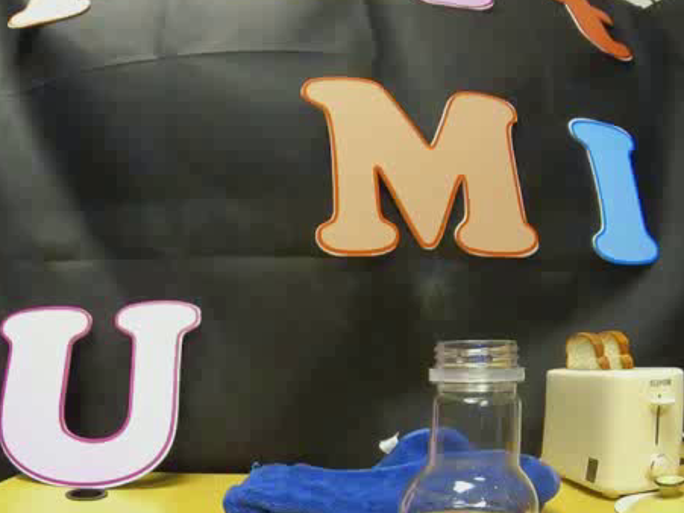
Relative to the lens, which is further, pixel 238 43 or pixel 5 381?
pixel 238 43

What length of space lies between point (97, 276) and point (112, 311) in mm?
63

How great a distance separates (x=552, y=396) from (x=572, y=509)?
0.754 ft

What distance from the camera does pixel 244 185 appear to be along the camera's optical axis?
0.691 meters

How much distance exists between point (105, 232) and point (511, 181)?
2.065ft

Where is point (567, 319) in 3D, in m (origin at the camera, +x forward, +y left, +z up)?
(0.706, -0.360, -0.089)

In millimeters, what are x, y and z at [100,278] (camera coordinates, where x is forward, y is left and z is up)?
(621, 334, -24)

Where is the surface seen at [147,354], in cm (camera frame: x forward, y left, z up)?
(60.0, 26.0, -14.5)

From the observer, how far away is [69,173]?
2.131ft

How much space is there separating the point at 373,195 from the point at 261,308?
24.9 centimetres

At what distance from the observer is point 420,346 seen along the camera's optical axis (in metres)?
0.691

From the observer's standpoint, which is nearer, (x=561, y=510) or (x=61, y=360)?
(x=561, y=510)

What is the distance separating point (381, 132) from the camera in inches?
29.05

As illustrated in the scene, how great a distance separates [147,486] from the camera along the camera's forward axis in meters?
0.527

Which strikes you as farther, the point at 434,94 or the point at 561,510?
the point at 434,94

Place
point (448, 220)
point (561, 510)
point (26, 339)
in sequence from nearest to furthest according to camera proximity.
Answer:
point (561, 510) < point (26, 339) < point (448, 220)

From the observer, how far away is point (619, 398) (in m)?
0.490

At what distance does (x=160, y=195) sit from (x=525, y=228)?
1.820 ft

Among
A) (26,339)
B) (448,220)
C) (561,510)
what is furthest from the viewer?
(448,220)

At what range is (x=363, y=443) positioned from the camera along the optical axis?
0.647 meters

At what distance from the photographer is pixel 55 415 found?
20.66 inches

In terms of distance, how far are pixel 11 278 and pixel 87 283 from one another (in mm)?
121

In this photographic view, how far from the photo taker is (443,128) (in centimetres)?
76.4
